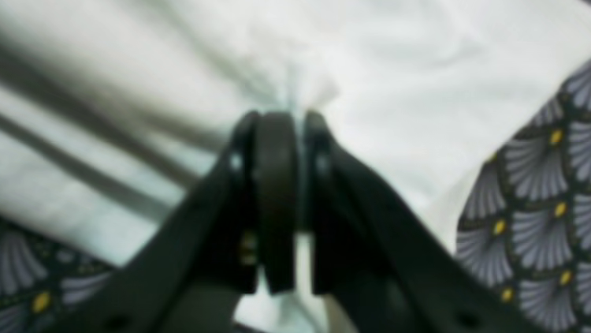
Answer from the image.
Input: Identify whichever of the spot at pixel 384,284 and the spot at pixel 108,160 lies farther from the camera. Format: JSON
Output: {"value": "spot at pixel 108,160"}
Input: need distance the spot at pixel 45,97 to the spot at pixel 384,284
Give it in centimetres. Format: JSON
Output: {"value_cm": 10.5}
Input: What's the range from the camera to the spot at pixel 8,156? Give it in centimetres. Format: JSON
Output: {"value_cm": 12.4}
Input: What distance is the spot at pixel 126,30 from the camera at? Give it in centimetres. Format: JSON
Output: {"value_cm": 11.3}
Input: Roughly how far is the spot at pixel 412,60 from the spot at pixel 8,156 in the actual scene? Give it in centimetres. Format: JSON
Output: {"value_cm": 12.1}
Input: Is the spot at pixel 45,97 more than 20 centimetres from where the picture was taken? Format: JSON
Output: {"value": false}
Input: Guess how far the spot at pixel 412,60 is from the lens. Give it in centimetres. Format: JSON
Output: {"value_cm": 12.7}
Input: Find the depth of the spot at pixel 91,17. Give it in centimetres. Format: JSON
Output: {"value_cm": 11.0}
